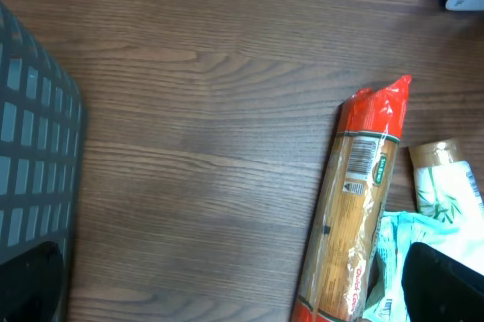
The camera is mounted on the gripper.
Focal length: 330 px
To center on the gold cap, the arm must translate right.
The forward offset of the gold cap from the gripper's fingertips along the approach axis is 23.0cm.
